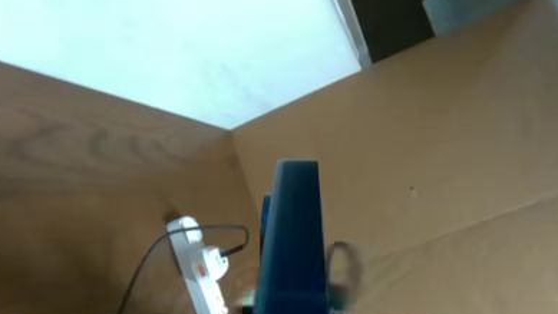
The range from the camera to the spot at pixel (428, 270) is 39.9 inches.
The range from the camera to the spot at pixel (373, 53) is 42.7 inches.
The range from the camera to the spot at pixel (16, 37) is 19.8 inches.
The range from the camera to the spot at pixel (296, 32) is 29.3 inches.
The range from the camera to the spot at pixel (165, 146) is 32.6 inches.
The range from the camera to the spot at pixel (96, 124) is 26.0 inches.
